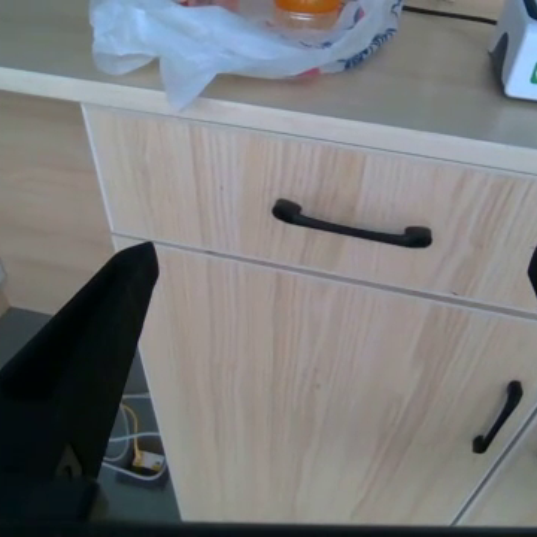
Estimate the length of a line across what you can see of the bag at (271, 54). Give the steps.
Physical size ≈ 22.8 cm
Opposite edges: (93, 54), (370, 54)
Apparent size = 370 - 93 = 277 px
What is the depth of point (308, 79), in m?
0.41
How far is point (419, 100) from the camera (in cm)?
39.6
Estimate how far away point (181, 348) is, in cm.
58.8
